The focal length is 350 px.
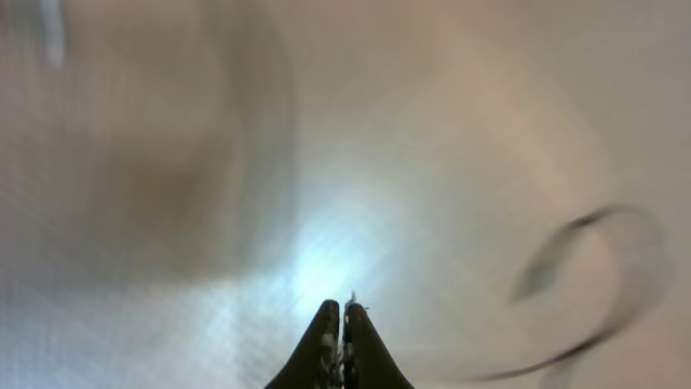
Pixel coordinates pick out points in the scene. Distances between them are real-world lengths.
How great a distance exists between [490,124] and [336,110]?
0.145 metres

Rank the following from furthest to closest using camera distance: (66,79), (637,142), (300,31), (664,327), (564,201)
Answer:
(664,327)
(564,201)
(637,142)
(300,31)
(66,79)

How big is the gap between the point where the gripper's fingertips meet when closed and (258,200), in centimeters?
15.2

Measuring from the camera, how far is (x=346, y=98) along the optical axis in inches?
10.21

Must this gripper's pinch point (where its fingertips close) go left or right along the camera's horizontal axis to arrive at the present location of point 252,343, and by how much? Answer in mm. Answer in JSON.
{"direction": "left", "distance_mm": 60}

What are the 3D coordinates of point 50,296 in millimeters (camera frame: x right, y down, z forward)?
(-161, 55, 189)

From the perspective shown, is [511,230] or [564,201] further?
[564,201]

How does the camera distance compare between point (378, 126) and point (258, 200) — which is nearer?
point (258, 200)

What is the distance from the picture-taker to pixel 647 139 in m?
0.280

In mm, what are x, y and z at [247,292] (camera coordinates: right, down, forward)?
(-64, 63, 227)

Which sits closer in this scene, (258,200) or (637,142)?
(258,200)

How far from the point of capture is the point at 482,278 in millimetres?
299

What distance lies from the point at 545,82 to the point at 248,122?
236mm

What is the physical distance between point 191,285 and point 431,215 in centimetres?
18.1

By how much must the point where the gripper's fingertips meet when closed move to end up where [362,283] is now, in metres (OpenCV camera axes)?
(0.012, 0.031, 0.162)

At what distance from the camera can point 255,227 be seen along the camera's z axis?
0.231 metres

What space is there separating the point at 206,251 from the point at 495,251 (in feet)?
0.768

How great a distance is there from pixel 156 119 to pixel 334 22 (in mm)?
143

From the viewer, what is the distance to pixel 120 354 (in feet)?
0.655

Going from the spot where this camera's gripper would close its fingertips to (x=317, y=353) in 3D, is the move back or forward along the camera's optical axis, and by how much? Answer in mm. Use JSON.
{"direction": "back", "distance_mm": 31}

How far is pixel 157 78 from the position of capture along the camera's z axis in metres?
0.213

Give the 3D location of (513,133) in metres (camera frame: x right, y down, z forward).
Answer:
(0.151, -0.056, 0.316)

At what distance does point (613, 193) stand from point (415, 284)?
19.7cm

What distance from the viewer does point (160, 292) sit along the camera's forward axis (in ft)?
0.685

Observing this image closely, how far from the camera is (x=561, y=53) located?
0.898 ft

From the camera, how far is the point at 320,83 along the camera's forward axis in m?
0.252

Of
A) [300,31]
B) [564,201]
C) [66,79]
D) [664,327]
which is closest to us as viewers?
[66,79]
